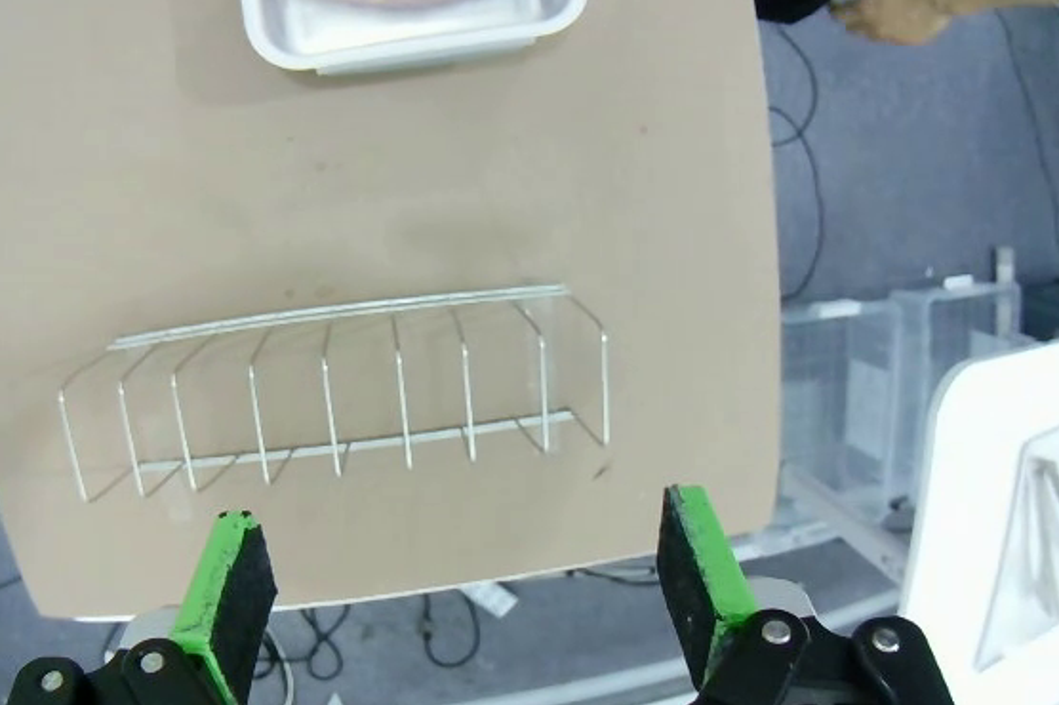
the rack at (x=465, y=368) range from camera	0.445 meters
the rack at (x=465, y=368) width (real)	0.111 meters
